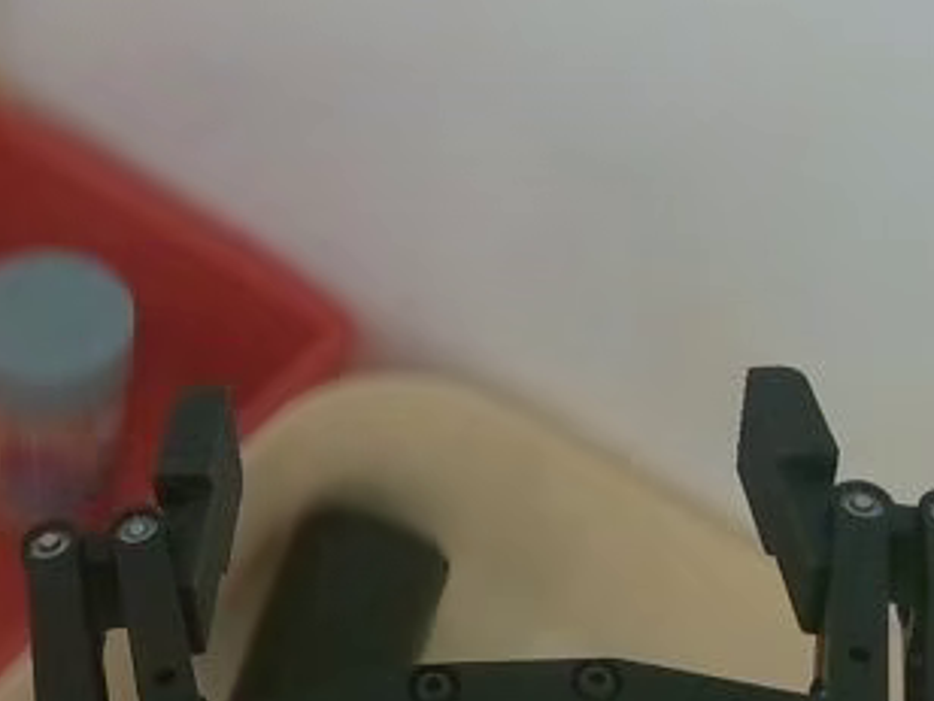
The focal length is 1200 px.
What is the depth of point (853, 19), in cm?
27.2
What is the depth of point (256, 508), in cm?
34.7
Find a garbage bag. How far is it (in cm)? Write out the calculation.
Position in the image: (329, 593)
Opposite edges: (268, 597), (420, 650)
Apparent size = sqrt((420 - 268)^2 + (650 - 597)^2) = 161 px
Actual size ≈ 4.7 cm
Distance = focal length * actual size / apparent size = 1200 * 4.7 / 161 = 35.0 cm
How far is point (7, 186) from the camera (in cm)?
42.7
